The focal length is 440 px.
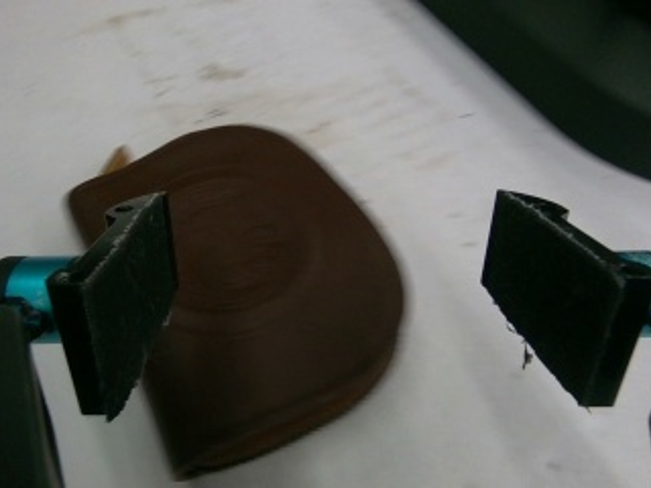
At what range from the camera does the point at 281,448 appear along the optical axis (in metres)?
0.128

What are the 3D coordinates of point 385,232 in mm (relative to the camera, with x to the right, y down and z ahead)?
(24, -4, 178)

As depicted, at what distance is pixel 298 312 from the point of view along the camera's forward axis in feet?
0.470

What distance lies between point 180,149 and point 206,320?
0.251 ft

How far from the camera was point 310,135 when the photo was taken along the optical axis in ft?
0.672

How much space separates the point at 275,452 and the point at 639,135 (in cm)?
20.2

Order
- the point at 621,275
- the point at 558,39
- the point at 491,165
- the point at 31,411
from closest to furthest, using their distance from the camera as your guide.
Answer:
the point at 31,411 < the point at 621,275 < the point at 491,165 < the point at 558,39

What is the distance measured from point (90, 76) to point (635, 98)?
0.288 metres

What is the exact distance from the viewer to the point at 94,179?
170mm

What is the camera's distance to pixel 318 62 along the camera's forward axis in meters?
0.238

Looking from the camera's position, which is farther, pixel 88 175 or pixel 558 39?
pixel 558 39

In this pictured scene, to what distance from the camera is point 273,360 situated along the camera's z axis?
0.134 meters

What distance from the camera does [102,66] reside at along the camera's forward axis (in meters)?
0.216

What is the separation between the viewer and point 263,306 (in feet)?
0.468

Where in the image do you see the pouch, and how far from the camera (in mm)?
(271, 295), 145 mm

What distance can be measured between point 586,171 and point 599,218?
2.8 centimetres

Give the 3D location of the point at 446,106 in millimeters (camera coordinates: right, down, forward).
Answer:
(61, -70, 229)

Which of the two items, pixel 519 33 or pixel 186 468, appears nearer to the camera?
pixel 186 468
